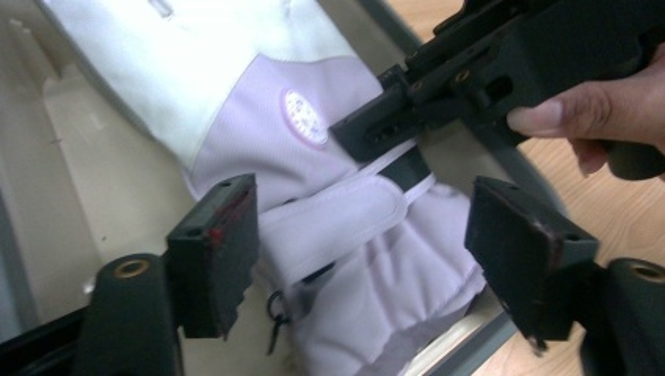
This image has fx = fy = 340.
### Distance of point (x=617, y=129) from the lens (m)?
0.124

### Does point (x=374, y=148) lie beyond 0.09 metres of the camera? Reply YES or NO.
YES

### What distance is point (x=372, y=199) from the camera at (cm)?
14.3

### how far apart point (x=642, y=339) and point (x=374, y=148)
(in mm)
116

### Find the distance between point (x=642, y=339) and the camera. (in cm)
5.0

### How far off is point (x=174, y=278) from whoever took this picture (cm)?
6.5

